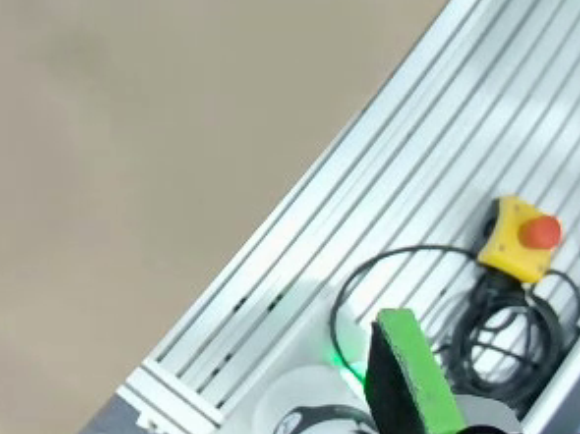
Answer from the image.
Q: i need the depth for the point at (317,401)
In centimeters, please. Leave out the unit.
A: 72.8
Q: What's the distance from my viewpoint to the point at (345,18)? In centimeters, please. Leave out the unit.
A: 66.7
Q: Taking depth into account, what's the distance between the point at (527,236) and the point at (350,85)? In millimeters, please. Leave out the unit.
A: 270
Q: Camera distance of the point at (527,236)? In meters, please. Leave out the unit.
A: 0.764
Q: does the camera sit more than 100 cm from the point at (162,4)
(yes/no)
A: no
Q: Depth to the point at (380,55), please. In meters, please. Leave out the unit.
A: 0.674
